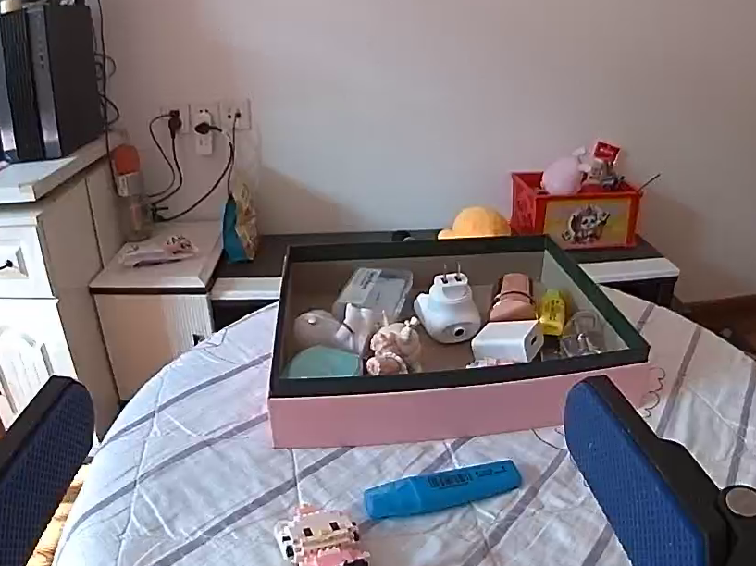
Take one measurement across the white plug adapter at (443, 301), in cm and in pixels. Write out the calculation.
Physical size ≈ 6.2 cm
Edge pixels: (434, 277), (458, 342)
Size in the image = √((458 - 434)² + (342 - 277)²) = 69 px
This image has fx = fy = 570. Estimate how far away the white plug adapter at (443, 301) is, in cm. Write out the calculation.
Distance from the camera = focal length × physical size / size in the image = 570 × 6.2 / 69 = 51.2 cm
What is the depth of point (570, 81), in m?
1.491
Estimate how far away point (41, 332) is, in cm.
115.2
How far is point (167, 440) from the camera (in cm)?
38.0
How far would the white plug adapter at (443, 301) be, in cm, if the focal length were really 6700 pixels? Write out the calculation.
Distance from the camera = focal length × physical size / size in the image = 6700 × 6.2 / 69 = 602.0 cm
